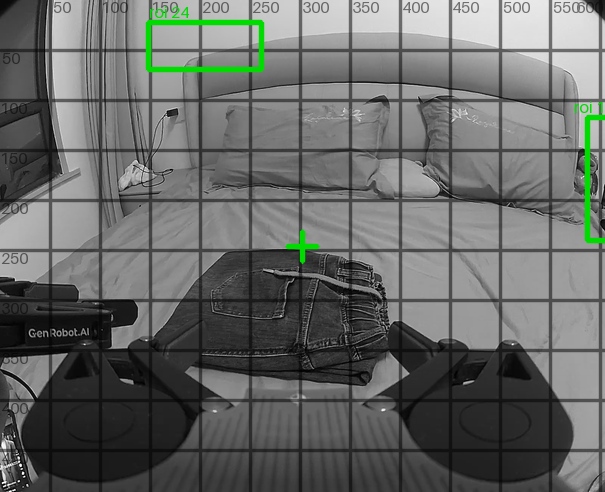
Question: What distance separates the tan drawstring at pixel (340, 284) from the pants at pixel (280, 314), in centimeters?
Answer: 10.7cm

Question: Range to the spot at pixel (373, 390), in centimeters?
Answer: 31.8cm

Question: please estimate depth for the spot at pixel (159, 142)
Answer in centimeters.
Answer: 148.6cm

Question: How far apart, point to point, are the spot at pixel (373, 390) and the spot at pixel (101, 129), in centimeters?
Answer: 166.9cm

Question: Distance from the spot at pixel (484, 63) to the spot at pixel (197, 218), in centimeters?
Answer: 128.4cm

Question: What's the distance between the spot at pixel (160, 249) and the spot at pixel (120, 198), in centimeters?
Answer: 101.4cm

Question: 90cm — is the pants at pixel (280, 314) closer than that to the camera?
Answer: Yep

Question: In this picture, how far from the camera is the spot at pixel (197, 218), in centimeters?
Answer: 79.3cm

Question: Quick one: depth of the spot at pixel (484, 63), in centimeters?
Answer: 77.2cm

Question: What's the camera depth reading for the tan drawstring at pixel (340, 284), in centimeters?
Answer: 42.4cm

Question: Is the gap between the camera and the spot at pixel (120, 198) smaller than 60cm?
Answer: Nope

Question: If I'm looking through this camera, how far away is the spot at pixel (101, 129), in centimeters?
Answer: 112.7cm

